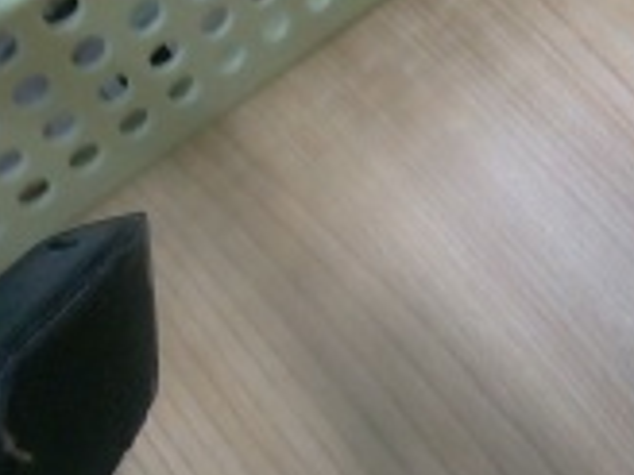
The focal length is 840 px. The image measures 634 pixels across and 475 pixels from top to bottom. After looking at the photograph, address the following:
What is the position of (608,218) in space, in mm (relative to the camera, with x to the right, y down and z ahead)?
(76, -5, 213)

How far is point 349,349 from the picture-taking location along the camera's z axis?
21.1 centimetres

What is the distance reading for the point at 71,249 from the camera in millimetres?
77

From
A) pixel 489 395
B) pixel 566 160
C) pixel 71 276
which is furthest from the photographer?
pixel 566 160

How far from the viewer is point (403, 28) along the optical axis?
248 mm

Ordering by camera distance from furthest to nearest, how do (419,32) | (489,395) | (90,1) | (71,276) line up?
(419,32) → (489,395) → (90,1) → (71,276)

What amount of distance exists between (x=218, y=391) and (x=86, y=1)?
9.6cm

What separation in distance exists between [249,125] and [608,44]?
0.106m

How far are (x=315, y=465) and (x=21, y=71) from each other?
0.109 m

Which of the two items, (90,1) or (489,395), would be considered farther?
(489,395)

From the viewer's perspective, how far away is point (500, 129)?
0.229 metres

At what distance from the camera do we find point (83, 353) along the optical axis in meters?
0.069

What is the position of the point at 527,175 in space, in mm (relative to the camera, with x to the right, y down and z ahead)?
(57, -17, 222)

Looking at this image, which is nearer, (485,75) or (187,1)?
(187,1)

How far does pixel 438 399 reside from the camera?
0.202 m

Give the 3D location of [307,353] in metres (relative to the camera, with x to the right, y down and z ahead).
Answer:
(-0.002, 0.029, 0.212)

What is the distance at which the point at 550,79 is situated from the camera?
23.3 centimetres

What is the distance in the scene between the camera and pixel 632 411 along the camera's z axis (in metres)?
0.193

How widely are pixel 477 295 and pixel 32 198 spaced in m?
0.115

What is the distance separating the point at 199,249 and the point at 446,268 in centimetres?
6.6

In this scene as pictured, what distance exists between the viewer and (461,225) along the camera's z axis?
0.219 m

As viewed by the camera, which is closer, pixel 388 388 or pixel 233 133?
pixel 388 388
